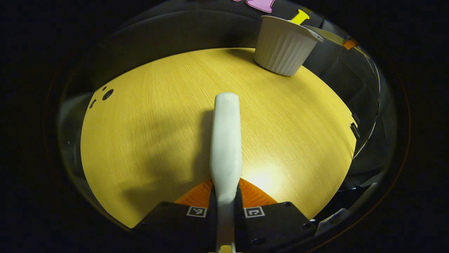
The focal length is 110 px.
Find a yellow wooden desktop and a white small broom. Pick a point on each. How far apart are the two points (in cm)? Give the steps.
Yellow wooden desktop: at (140, 123), depth ≈ 16.0 cm
White small broom: at (226, 140), depth ≈ 11.6 cm
Gap across the image ≈ 15.4 cm
Depth gap = 16.0 − 11.6 = 4.4 cm
Distance = √(gap across the image² + depth gap²) = √(15.4² + 4.4²) = 16.0 cm
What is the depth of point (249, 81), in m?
0.25
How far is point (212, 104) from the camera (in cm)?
19.9
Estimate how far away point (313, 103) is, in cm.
25.3
